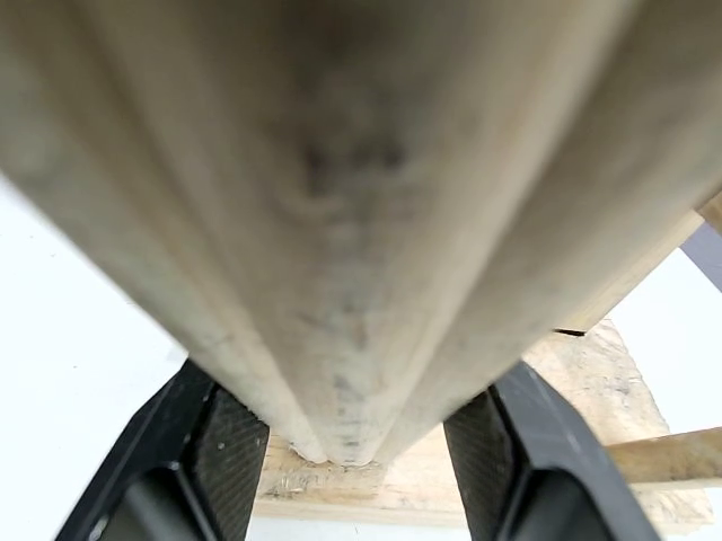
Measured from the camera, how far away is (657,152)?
0.033m

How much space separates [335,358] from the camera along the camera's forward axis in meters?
0.053

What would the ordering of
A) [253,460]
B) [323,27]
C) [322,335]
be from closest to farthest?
1. [323,27]
2. [322,335]
3. [253,460]

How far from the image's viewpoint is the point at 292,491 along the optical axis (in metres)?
0.113

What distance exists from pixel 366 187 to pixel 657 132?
0.090 feet

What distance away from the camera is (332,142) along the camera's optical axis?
3.0 centimetres

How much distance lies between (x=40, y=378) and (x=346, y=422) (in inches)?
6.45

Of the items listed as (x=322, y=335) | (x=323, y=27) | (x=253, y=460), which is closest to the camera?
(x=323, y=27)

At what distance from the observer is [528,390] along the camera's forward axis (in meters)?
0.064

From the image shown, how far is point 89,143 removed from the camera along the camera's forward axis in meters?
0.032

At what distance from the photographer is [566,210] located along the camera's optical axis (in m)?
0.036

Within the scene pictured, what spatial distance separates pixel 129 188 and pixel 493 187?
0.036m

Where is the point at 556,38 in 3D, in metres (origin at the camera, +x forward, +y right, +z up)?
(0.027, 0.015, 0.020)

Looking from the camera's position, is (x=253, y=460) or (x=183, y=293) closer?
(x=183, y=293)

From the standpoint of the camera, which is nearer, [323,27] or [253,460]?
[323,27]

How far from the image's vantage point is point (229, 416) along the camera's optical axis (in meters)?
0.066

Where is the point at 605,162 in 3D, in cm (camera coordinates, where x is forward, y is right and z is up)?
(3.3, 2.4, 1.2)

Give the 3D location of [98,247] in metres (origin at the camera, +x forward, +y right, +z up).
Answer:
(0.039, -0.030, 0.005)

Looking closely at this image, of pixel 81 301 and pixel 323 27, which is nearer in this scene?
pixel 323 27

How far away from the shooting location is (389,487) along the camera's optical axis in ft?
0.378

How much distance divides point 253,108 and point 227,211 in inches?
0.42

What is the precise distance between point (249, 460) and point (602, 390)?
0.551 feet
